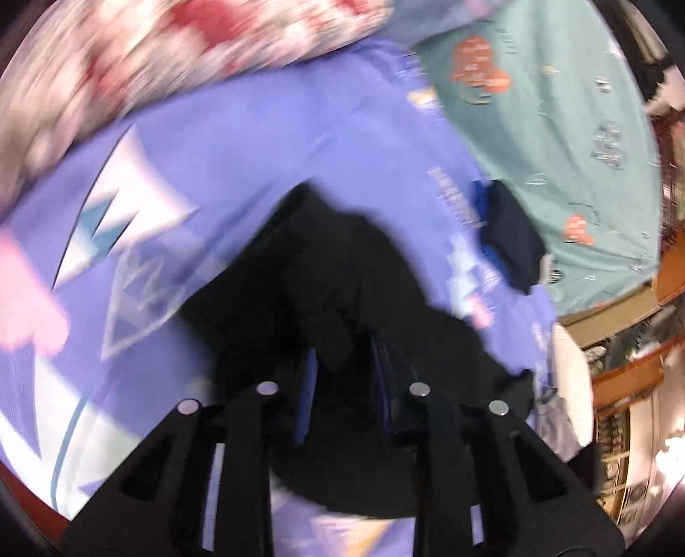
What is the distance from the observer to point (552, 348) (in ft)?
2.451

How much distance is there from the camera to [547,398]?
58.8 cm

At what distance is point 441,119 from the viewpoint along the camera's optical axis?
52.8 centimetres

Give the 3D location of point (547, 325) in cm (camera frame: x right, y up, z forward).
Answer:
(78.5, -20.1, 76.0)

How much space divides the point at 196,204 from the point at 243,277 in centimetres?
8.0

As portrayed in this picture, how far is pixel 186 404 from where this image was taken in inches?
2.44

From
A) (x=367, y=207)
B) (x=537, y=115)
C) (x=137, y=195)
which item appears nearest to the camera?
(x=137, y=195)

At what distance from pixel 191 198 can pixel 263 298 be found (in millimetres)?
101

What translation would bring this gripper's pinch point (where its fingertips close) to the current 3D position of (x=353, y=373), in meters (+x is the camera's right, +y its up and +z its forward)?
(0.007, -0.018, 0.001)

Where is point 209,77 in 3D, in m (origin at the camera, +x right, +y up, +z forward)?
(-0.120, 0.178, 0.166)

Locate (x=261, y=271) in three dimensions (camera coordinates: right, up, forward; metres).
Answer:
(-0.045, 0.000, 0.142)

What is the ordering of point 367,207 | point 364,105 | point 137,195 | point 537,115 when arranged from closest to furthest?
point 137,195
point 367,207
point 364,105
point 537,115

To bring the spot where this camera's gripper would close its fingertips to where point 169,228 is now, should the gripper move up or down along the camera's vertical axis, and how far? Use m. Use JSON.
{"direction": "up", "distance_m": 0.065}

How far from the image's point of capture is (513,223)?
1.479ft

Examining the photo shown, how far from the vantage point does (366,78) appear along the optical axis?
392 millimetres

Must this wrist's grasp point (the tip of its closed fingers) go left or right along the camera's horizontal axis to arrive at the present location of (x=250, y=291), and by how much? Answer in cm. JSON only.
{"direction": "left", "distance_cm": 4.9}

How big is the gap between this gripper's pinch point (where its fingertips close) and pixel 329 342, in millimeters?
7

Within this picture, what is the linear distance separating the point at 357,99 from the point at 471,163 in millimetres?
372

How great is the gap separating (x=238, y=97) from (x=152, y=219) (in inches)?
6.42

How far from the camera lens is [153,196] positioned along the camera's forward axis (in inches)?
5.69

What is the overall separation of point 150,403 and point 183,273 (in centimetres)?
8.4

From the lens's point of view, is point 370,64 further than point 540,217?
No

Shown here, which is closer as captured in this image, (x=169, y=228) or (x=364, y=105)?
(x=169, y=228)

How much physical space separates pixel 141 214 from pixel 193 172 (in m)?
0.056

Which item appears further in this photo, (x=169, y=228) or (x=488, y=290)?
(x=488, y=290)

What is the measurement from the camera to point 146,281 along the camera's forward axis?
0.419ft

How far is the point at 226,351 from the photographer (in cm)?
12.7
